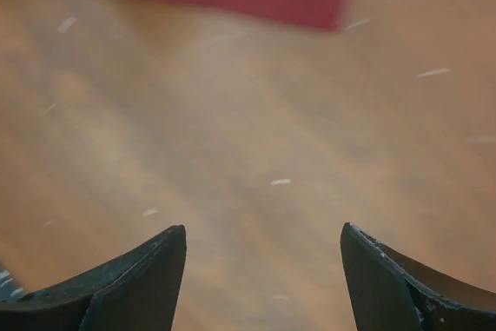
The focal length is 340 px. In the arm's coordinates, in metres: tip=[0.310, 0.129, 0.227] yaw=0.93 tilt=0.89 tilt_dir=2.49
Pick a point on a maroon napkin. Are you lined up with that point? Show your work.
Maroon napkin: at (304, 1)
Where the gripper would land, going straight down: (261, 211)
Offset right in the image ≈ 0.045 m
Offset up in the image ≈ 0.222 m
Image right, in the arm's axes = (cos(yaw), sin(yaw)) = (cos(0.93), sin(0.93)) = (0.598, 0.802)
Image up, in the arm's axes = (-sin(yaw), cos(yaw)) = (-0.802, 0.598)
Move = offset right · image right + offset up · image up = 0.045 · (0.598, 0.802) + 0.222 · (-0.802, 0.598) = (-0.151, 0.169) m
Target = tip + move = (0.310, 0.129) + (-0.151, 0.169) = (0.159, 0.298) m
Length of the move = √((-0.151)² + 0.169²) = 0.227 m
Lined up (within 0.02 m)? 0.227 ≥ 0.02, so no
